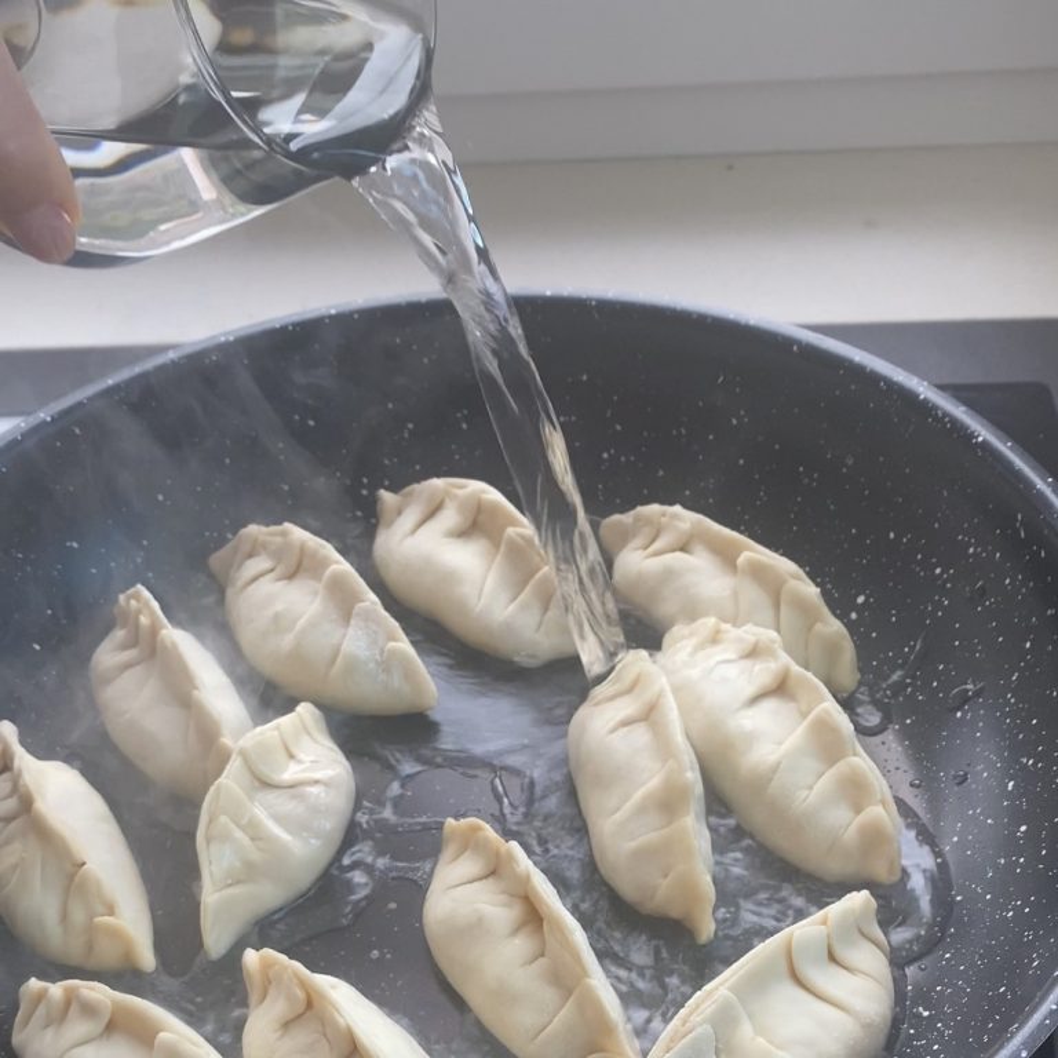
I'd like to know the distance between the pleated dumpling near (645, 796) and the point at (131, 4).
23.5 centimeters
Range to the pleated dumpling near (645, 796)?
53.9 centimeters
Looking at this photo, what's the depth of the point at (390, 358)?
64.5 centimeters
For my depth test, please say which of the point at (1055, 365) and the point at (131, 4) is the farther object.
The point at (1055, 365)
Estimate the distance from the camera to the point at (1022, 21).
71.7 centimeters
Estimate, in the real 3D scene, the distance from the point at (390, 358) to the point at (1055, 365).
20.9 centimeters
